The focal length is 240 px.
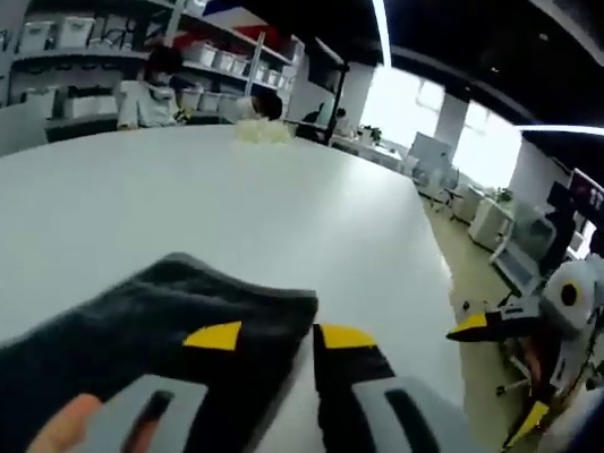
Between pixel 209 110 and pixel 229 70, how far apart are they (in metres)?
0.689

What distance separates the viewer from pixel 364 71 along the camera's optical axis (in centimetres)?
493.1

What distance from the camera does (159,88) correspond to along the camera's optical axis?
123.4 cm

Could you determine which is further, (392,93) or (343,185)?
(392,93)

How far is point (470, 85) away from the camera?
410.4 cm

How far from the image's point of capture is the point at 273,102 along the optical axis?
2146 mm

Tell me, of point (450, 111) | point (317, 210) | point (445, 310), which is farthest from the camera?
point (450, 111)

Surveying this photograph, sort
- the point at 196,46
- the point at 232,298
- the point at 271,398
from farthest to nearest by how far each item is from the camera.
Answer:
1. the point at 196,46
2. the point at 232,298
3. the point at 271,398

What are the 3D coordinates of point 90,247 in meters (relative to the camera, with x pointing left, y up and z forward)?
(0.276, -0.032, 0.220)

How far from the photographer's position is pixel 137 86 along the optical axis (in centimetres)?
112.4

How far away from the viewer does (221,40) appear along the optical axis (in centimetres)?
270.7

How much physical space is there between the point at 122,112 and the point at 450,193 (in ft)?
19.400

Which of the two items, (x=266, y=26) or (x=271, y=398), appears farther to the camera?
(x=266, y=26)

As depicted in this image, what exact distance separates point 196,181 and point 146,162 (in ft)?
0.616

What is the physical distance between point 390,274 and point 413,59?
632.0 cm

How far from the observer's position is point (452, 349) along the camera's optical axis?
24.0cm

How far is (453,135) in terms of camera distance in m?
4.783

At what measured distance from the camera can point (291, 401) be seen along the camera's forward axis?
0.159m

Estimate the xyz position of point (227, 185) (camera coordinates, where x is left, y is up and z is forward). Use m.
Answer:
(0.168, 0.093, 0.516)

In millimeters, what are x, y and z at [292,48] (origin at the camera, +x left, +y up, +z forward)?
(156, 3921, 4197)

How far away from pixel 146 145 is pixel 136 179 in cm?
33.1

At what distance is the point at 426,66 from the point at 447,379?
6.550 metres

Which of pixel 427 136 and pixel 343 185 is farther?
pixel 427 136
